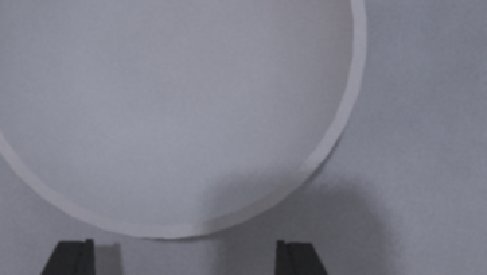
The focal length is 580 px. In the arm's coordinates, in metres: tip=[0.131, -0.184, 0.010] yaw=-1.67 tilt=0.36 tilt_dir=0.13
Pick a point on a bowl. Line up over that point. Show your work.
Bowl: at (166, 35)
Going straight down, the gripper lands at: (192, 235)
Gap right in the picture ≈ -0.008 m
Gap up in the picture ≈ 0.058 m
Picture right, in the arm's axes = (cos(yaw), sin(yaw)) = (cos(-1.67), sin(-1.67)) = (-0.099, -0.995)
Picture up, in the arm's axes = (-sin(yaw), cos(yaw)) = (0.995, -0.099)
Move = gap right × picture right + gap up × picture up = -0.008 × (-0.099, -0.995) + 0.058 × (0.995, -0.099) = (0.059, 0.002) m
New position = tip + move = (0.131, -0.184) + (0.059, 0.002) = (0.190, -0.182) m
Length of the move = √(0.059² + 0.002²) = 0.059 m
Lined up already (within 0.02 m)? 0.059 ≥ 0.02, so no
